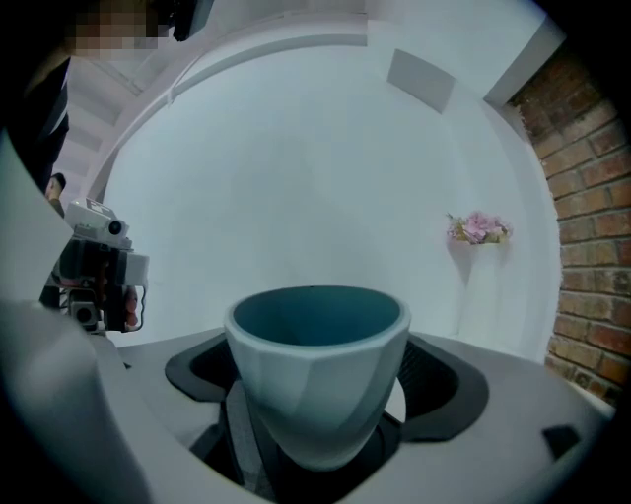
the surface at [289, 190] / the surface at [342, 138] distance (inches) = 7.8
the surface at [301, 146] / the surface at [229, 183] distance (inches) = 8.6
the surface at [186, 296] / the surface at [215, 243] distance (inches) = 8.1
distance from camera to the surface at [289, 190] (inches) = 13.2
